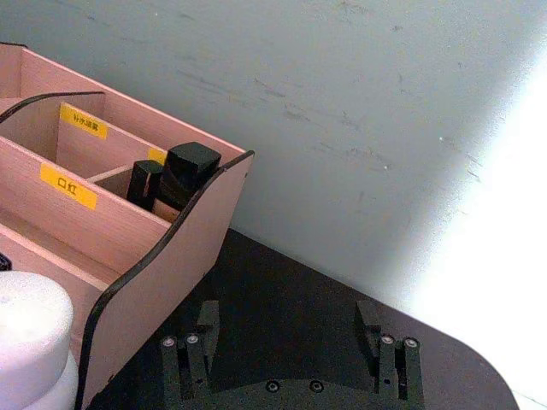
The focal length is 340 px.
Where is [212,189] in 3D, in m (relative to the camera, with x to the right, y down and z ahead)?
(-0.043, -0.012, 0.248)

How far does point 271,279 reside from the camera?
1.266ft

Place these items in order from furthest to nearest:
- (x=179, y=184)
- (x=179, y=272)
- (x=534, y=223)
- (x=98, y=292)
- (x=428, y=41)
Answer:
1. (x=534, y=223)
2. (x=428, y=41)
3. (x=179, y=272)
4. (x=179, y=184)
5. (x=98, y=292)

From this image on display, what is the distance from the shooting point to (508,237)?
0.37 metres

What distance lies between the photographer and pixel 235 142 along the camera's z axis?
1.378 feet

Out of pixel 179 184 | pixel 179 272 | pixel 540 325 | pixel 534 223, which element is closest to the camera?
pixel 179 184

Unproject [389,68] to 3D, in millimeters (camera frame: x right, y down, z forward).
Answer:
(121, -140, 343)

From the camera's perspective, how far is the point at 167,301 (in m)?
0.27

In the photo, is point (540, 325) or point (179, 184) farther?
point (540, 325)

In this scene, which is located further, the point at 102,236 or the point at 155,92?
the point at 155,92

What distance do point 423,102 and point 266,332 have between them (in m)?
0.28

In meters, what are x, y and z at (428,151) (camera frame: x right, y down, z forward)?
(0.170, -0.058, 0.361)

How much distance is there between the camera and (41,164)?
241 millimetres

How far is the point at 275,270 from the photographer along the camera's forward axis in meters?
0.41

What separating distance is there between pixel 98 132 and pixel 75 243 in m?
0.10

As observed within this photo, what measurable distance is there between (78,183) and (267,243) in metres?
0.27

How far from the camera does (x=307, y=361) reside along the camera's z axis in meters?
0.30

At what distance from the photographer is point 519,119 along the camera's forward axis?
328mm

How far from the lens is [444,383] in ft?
1.12

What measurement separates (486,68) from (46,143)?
0.41 m

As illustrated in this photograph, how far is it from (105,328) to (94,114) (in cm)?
23.2

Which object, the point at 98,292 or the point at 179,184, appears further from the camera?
the point at 179,184

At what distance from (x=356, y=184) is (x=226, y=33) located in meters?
0.23
